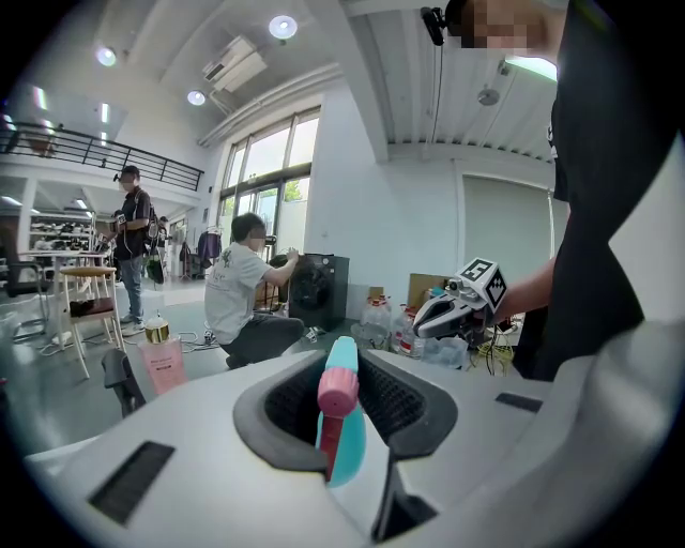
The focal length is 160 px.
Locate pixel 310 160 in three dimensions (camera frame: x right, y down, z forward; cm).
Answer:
(-66.3, -238.4, 303.0)

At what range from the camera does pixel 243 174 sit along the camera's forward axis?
3823 millimetres

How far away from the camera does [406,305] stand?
1928 millimetres

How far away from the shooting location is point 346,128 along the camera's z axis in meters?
2.459

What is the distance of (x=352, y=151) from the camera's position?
2.440 m

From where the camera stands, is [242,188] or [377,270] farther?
[242,188]

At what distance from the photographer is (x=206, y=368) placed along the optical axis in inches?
33.82

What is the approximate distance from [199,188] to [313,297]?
20.199 ft

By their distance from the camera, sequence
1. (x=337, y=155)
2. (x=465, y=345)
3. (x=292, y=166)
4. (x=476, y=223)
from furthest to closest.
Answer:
(x=292, y=166) → (x=337, y=155) → (x=476, y=223) → (x=465, y=345)

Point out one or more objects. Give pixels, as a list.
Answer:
- bottle [345, 440]

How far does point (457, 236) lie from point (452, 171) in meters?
1.001

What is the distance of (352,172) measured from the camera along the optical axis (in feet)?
8.078

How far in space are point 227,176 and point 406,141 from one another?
17.126ft

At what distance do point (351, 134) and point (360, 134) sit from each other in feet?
0.549

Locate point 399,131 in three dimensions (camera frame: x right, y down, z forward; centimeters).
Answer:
(82.3, -200.8, 181.1)

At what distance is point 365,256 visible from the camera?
8.032ft

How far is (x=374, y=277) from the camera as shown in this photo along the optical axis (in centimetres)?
241.1

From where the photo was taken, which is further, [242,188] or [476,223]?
[242,188]
